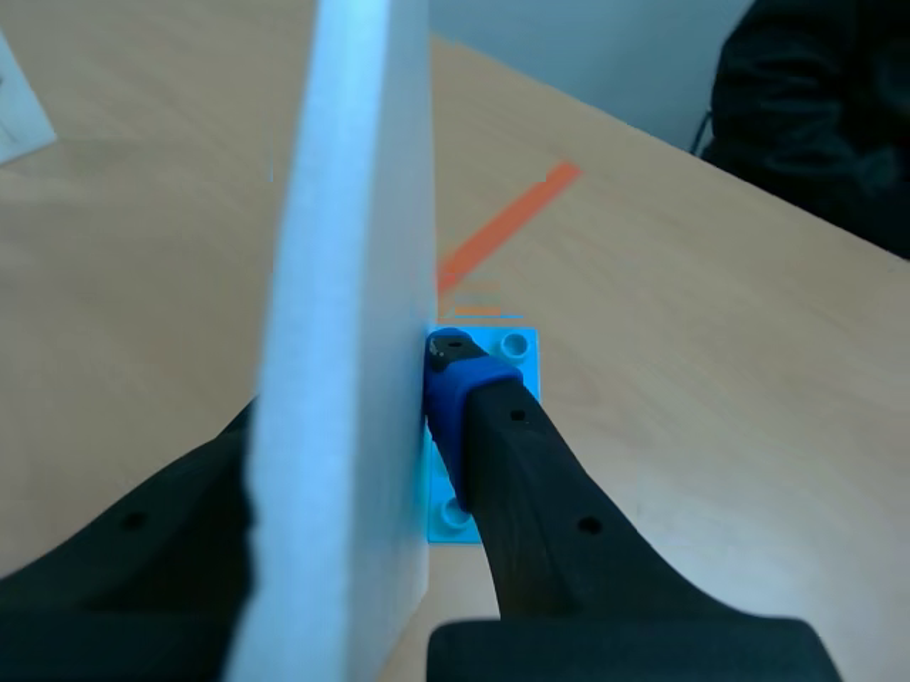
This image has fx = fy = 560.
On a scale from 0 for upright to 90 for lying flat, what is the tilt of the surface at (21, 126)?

1°

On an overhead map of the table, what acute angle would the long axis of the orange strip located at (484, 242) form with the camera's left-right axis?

52°

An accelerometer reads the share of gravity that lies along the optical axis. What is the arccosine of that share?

37°

